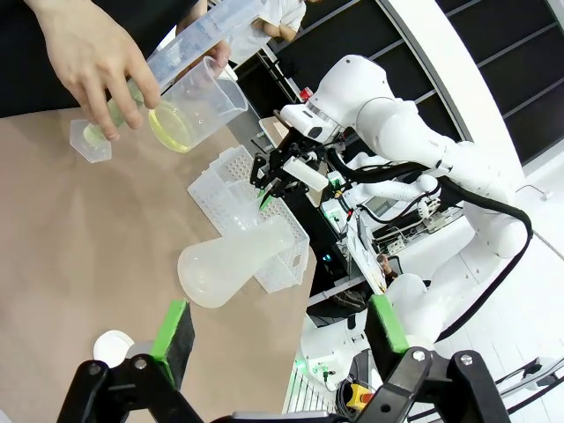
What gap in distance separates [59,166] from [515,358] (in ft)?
10.29

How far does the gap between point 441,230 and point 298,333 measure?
431.1 centimetres

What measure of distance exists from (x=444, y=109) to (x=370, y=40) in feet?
4.51

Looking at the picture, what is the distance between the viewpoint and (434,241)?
4.20m

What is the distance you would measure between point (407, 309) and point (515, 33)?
15.320 ft

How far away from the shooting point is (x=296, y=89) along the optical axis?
4.16 m

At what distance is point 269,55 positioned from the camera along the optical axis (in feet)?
13.07

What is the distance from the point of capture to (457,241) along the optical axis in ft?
12.69

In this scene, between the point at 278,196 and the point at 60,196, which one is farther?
the point at 278,196

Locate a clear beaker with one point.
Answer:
(198, 100)

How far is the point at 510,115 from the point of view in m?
3.54

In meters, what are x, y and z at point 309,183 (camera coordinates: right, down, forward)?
(0.046, -0.054, 0.507)

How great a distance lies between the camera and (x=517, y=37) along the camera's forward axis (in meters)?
3.04

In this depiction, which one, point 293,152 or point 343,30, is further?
point 343,30

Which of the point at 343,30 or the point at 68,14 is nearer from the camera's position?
the point at 68,14

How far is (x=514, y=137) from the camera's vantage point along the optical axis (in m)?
3.65

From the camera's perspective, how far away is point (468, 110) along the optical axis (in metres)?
3.65

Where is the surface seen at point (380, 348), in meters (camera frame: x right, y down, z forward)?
(0.042, 0.056, 0.123)

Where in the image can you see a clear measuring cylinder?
(207, 26)
